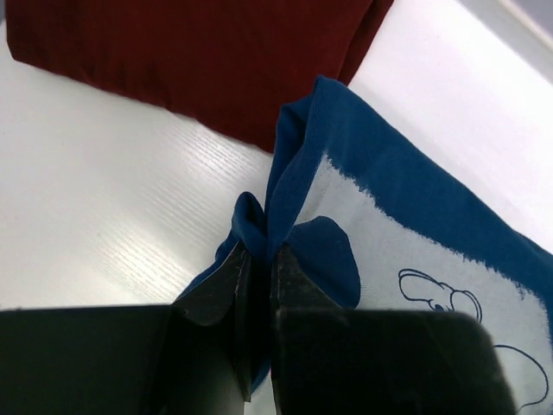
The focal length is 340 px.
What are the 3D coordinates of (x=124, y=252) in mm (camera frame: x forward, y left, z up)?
(285, 130, -34)

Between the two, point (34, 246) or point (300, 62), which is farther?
point (34, 246)

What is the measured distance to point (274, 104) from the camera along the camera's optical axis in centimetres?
25.0

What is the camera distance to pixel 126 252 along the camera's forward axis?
28.5 centimetres

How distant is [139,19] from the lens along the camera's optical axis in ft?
0.799

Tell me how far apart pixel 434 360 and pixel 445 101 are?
0.313 m

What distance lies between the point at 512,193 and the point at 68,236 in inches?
15.32

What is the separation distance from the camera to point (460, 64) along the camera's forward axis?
0.291m

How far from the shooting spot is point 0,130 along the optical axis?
0.271 meters

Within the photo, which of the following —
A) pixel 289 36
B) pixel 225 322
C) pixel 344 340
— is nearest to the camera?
pixel 344 340

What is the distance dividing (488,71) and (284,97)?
7.42 inches

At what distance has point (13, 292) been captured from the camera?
282 millimetres

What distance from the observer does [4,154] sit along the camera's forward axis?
273mm

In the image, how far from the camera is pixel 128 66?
0.817 feet

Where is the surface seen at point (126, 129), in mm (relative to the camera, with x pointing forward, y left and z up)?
(277, 126, 69)

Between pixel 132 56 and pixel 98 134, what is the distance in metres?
0.071

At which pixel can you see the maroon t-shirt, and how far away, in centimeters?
[198,52], 24.6 centimeters

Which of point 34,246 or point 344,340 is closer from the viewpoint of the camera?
point 344,340
